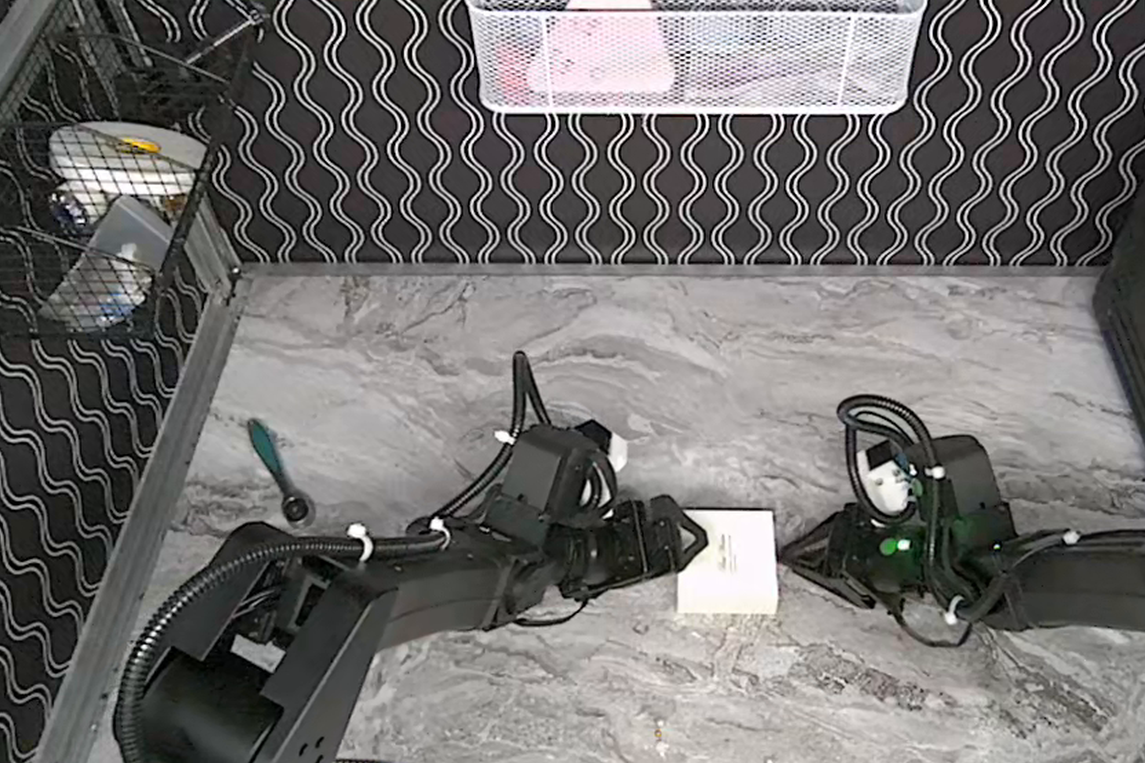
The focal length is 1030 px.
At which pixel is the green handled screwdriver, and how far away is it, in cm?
(266, 448), 106.0 cm
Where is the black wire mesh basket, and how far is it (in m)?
(79, 194), 0.839 m
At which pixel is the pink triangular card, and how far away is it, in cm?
(617, 37), 87.8 cm
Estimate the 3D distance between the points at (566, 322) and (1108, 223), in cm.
65.1
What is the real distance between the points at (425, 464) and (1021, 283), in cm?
71.8
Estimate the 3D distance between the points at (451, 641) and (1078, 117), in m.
0.847
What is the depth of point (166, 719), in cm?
48.7
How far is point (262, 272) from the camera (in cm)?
126.1
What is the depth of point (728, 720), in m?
0.892
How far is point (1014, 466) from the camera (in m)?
1.064
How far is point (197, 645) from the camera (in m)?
0.502
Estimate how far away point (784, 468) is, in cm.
105.3
